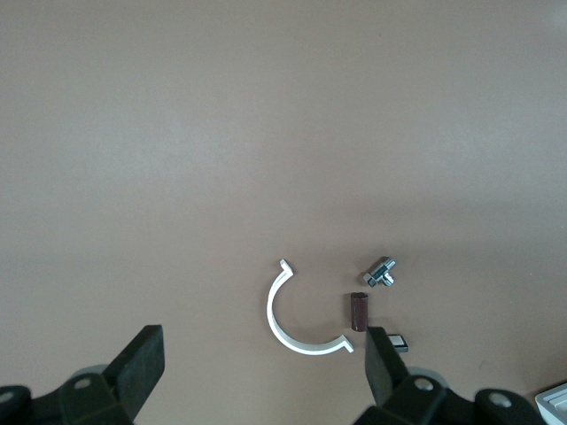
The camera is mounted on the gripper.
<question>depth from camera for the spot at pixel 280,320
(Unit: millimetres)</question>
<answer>about 608 mm</answer>
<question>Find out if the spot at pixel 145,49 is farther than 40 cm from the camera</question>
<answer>yes</answer>
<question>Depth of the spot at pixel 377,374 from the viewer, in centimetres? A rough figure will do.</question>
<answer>about 13 cm</answer>
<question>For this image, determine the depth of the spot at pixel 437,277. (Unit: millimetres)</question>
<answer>about 599 mm</answer>
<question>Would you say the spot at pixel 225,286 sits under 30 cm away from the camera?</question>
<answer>no</answer>
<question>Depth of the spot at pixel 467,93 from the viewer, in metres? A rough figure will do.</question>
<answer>about 0.56 m</answer>
